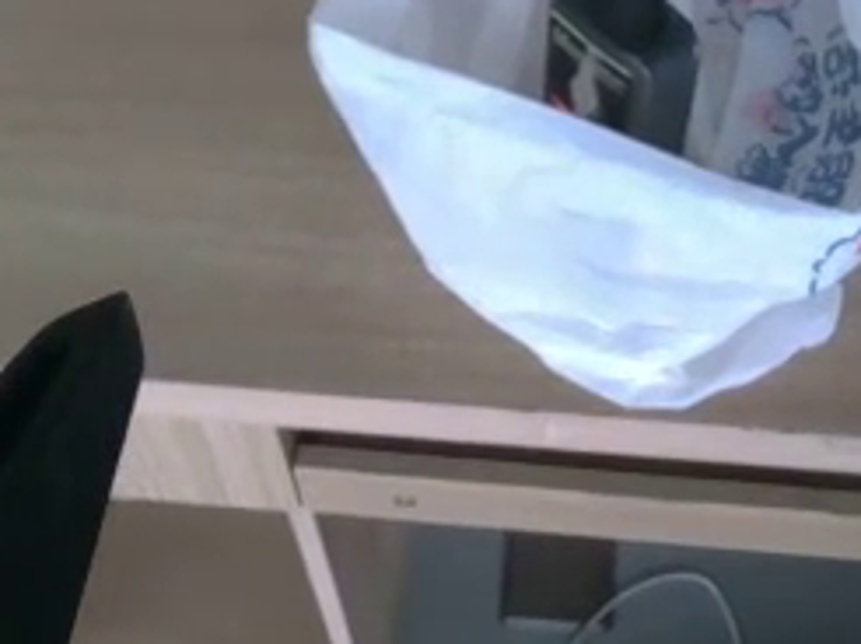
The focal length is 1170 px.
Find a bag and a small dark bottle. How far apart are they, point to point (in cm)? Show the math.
Bag: at (652, 264), depth ~ 43.5 cm
Small dark bottle: at (621, 36), depth ~ 45.7 cm
Offset across the image ~ 9.2 cm
Depth offset = 45.7 - 43.5 = 2.2 cm
Straight-line distance = sqrt(offset across the image**2 + depth offset**2) = sqrt(9.2**2 + 2.2**2) = 9.5 cm
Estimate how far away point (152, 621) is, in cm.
105.7
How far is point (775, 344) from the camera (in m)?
0.462
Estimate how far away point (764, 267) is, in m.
0.433
